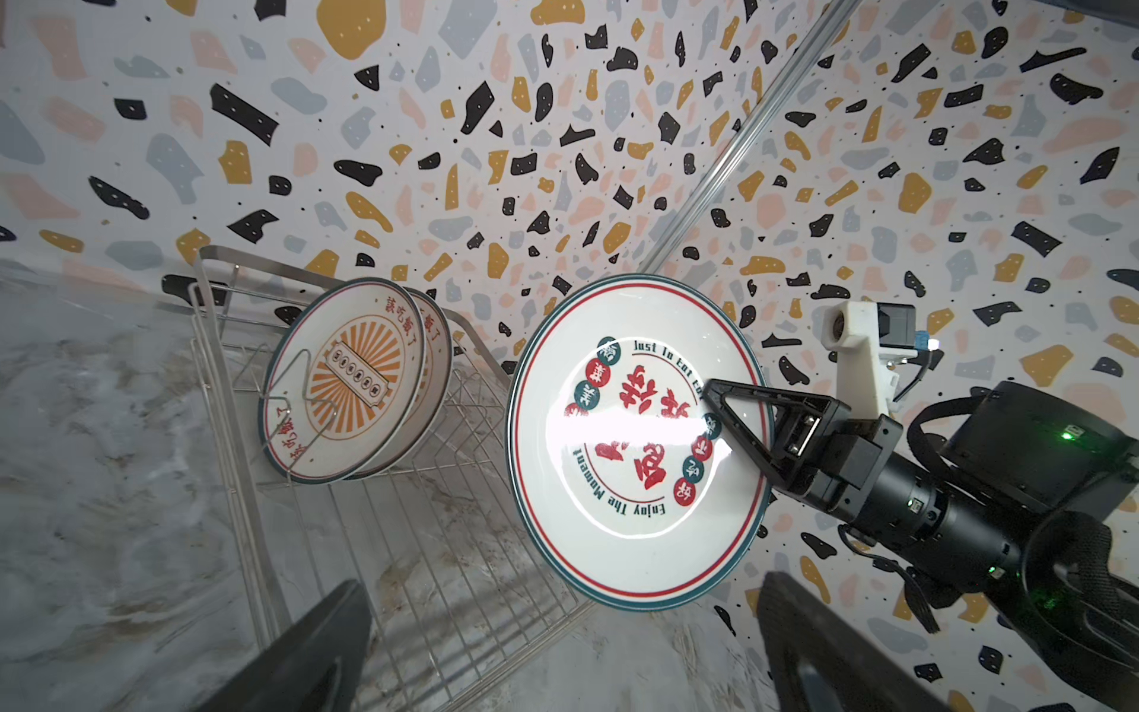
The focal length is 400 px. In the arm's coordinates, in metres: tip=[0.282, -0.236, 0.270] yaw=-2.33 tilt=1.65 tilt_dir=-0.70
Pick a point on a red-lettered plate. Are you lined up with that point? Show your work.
Red-lettered plate: at (635, 444)
Spot straight below the gripper: below the picture
Error right in the picture ≈ 0.072 m
Error up in the picture ≈ 0.161 m
Picture right, in the arm's axes = (cos(yaw), sin(yaw)) = (cos(-2.33), sin(-2.33)) = (-0.688, -0.725)
Picture up, in the arm's axes = (-sin(yaw), cos(yaw)) = (0.725, -0.688)
Move = error right · picture right + error up · picture up = 0.072 · (-0.688, -0.725) + 0.161 · (0.725, -0.688) = (0.067, -0.163) m
Target = tip + move = (0.282, -0.236) + (0.067, -0.163) = (0.349, -0.399) m
Length of the move = √(0.067² + (-0.163)²) = 0.176 m
Lined up (within 0.02 m)? 0.176 ≥ 0.02, so no
